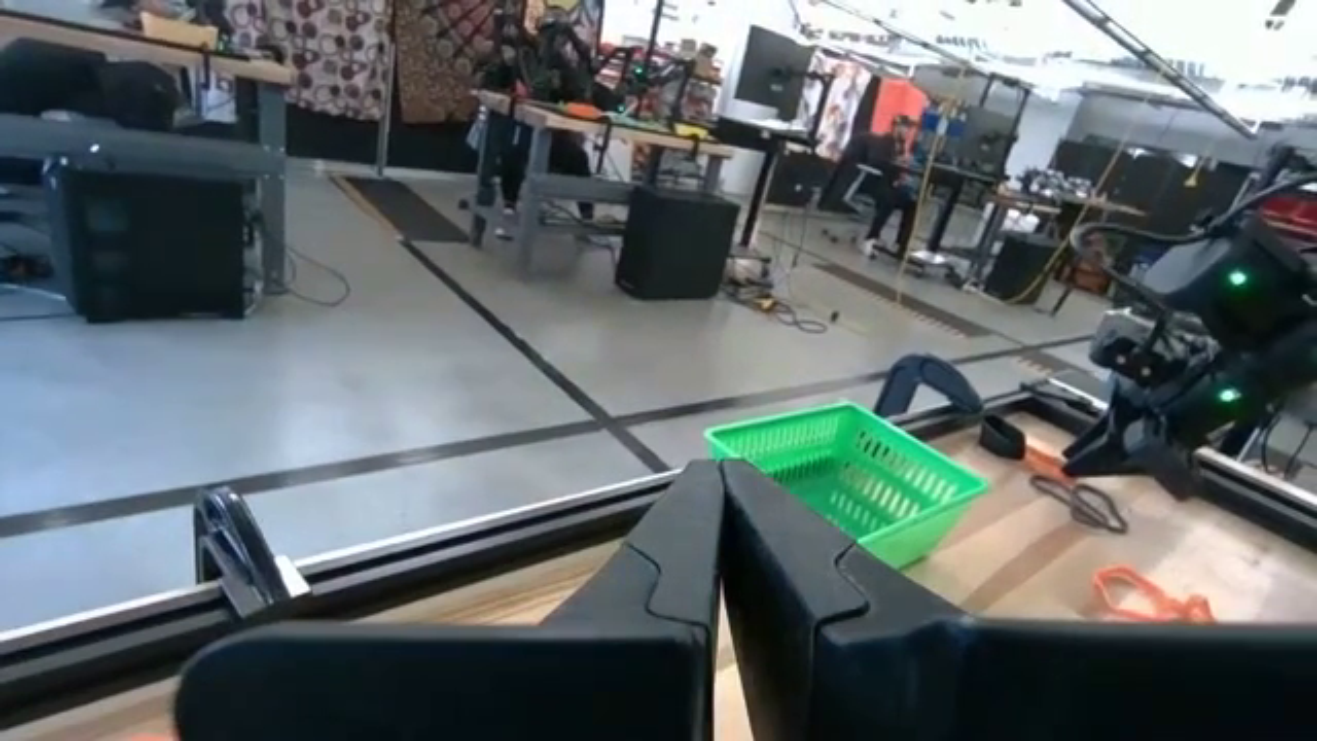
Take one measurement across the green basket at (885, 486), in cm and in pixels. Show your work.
Physical span ≈ 12.6 cm
Edge pixels: (767, 418), (950, 530)
Span in the image = √((950 − 767)² + (530 − 418)²) = 215 px
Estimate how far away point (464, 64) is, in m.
4.58
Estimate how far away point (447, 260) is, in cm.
355.7
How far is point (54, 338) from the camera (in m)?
2.04
